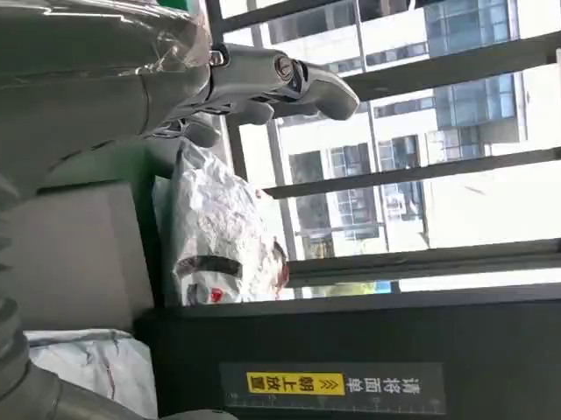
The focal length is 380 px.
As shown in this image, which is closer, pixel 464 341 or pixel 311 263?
pixel 464 341

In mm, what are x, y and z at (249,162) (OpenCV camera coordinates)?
(-117, -178, 1399)

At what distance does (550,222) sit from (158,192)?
1.224 meters

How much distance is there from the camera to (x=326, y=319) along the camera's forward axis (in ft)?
0.957

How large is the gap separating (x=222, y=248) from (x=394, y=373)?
0.720 feet

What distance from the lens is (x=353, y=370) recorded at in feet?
0.945

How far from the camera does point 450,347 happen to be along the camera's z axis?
0.893 ft

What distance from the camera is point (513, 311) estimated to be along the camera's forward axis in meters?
0.263

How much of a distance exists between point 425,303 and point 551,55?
1.150m

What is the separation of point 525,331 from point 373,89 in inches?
42.57

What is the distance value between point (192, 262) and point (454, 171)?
1.070m

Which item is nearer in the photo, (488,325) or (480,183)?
(488,325)

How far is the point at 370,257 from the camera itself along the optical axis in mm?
1333

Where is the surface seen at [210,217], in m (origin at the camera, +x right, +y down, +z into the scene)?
(-0.080, 0.009, 0.425)

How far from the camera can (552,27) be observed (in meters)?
1.076

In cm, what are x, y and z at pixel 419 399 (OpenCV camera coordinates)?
(10.2, 14.0, 27.8)

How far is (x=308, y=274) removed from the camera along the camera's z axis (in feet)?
4.587

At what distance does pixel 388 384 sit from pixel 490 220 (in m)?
1.114

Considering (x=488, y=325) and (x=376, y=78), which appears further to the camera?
(x=376, y=78)

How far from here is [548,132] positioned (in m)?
1.126

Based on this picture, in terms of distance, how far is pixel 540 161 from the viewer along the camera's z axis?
1143 mm
